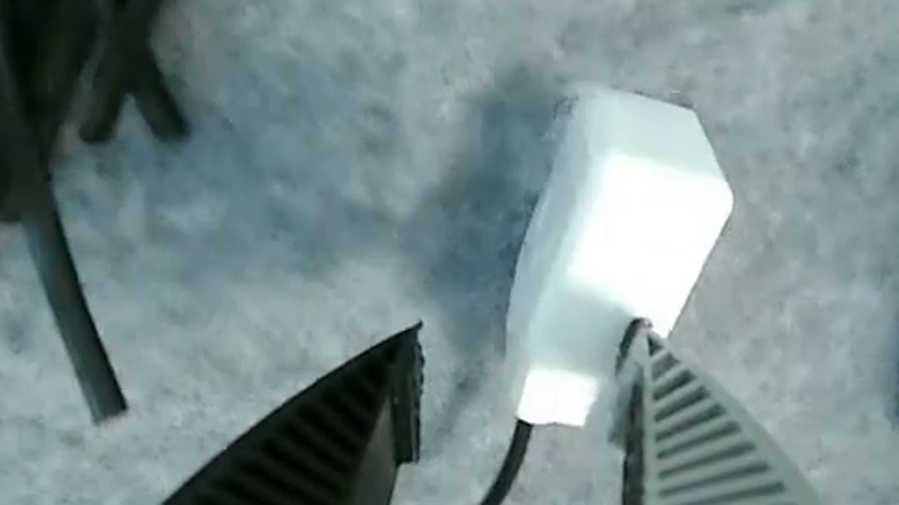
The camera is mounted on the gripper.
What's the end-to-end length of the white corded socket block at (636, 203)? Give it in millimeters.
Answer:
59 mm
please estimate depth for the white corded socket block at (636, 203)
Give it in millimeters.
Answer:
127 mm
